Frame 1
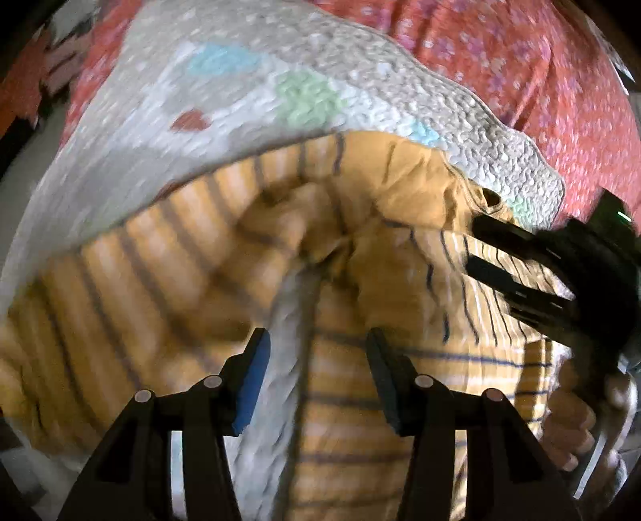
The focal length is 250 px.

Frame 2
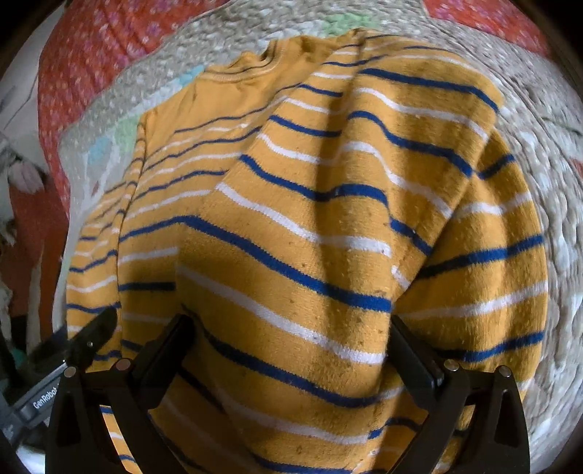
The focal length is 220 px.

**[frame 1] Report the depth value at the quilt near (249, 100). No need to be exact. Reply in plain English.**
Close to 0.24 meters.

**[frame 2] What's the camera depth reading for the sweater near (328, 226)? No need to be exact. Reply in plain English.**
Its depth is about 0.09 meters.

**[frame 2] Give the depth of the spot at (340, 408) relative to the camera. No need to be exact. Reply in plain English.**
Around 0.07 meters.

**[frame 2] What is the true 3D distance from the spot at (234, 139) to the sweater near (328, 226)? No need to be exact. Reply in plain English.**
That's roughly 0.11 meters.

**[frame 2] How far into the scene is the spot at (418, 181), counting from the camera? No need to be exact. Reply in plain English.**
Depth: 0.08 meters.

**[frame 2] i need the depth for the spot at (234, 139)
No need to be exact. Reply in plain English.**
Looks like 0.15 meters.

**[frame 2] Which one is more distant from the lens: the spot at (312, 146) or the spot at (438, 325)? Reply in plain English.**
The spot at (312, 146), it's more distant.

